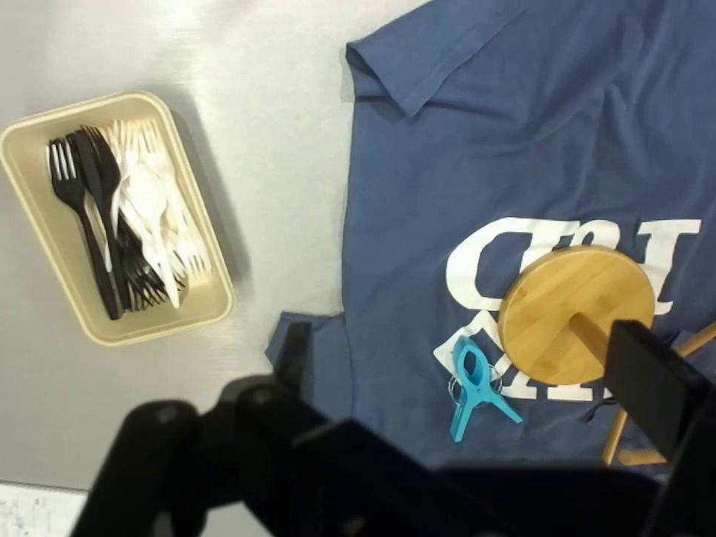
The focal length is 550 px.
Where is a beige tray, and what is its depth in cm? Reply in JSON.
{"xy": [159, 321], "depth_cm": 55.5}
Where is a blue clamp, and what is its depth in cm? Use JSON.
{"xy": [477, 392], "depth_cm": 62.2}
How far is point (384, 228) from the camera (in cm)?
55.9
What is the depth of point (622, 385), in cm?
15.1
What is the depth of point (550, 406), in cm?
65.8
